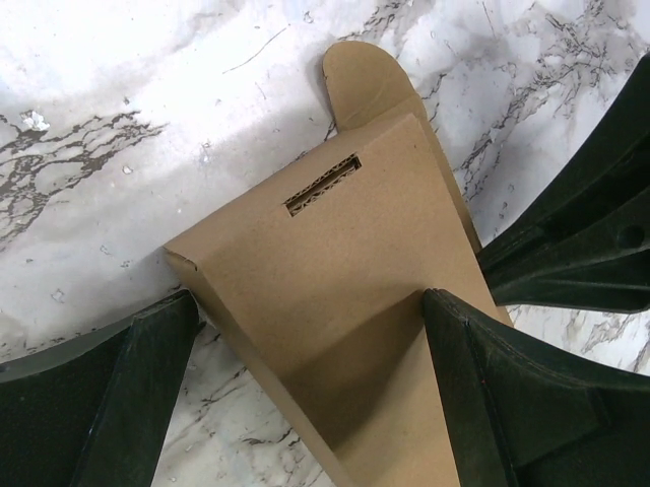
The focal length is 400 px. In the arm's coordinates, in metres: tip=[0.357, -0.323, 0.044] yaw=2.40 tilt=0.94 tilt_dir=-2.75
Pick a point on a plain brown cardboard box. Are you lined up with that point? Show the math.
Plain brown cardboard box: at (312, 291)
Spot straight below the gripper: (309, 298)
Error right in the picture ≈ -0.011 m
Error up in the picture ≈ 0.006 m
Picture right, in the arm's axes = (cos(yaw), sin(yaw)) = (cos(2.40), sin(2.40)) = (-0.737, 0.675)
Picture up, in the arm's axes = (-sin(yaw), cos(yaw)) = (-0.675, -0.737)
Move = error right × picture right + error up × picture up = -0.011 × (-0.737, 0.675) + 0.006 × (-0.675, -0.737) = (0.004, -0.012) m
Target = tip + move = (0.357, -0.323) + (0.004, -0.012) = (0.361, -0.335) m
Length of the move = √(0.004² + (-0.012)²) = 0.013 m
Lined up (within 0.02 m)? 0.013 < 0.02, so yes
